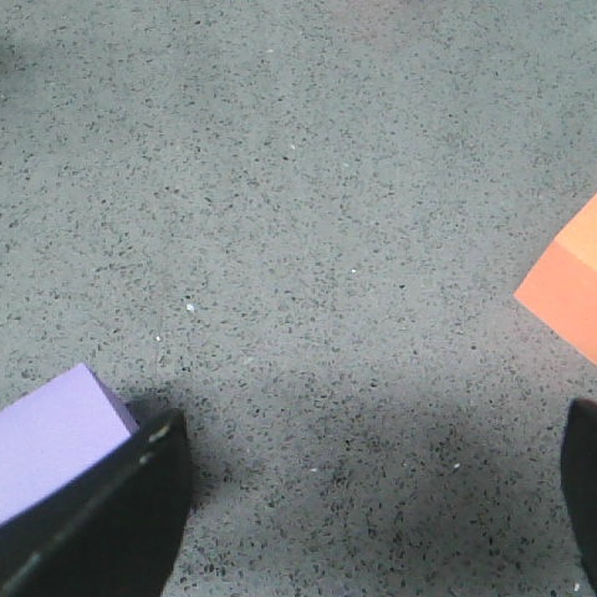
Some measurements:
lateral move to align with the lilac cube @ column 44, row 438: Left 0.118 m
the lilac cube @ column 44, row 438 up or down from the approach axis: Down
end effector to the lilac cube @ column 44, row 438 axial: 0.082 m
